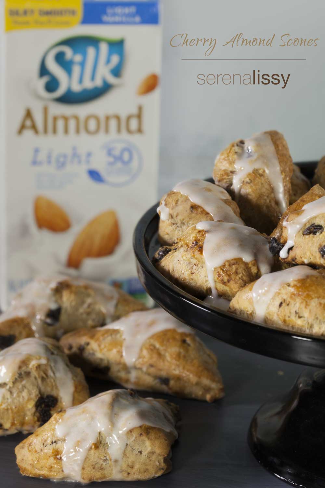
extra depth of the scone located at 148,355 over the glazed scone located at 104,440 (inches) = 2.7
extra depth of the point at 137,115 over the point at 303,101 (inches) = 8.8
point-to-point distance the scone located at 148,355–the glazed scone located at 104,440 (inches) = 3.1
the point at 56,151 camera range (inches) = 29.2
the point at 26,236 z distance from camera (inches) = 29.9
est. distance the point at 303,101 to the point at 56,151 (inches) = 11.2
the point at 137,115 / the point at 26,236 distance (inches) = 5.2
